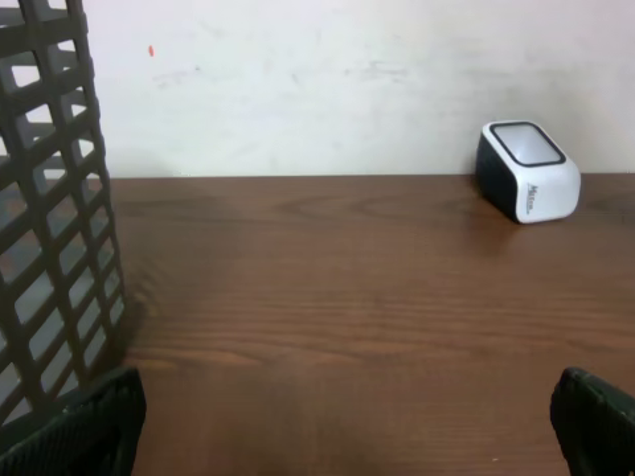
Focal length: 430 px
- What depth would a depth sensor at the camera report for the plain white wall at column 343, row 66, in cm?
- 55.3 centimeters
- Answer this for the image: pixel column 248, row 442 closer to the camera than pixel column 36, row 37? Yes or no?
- No
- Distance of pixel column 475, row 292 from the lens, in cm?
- 38.9 centimeters
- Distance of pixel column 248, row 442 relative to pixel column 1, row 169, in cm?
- 20.0 centimeters
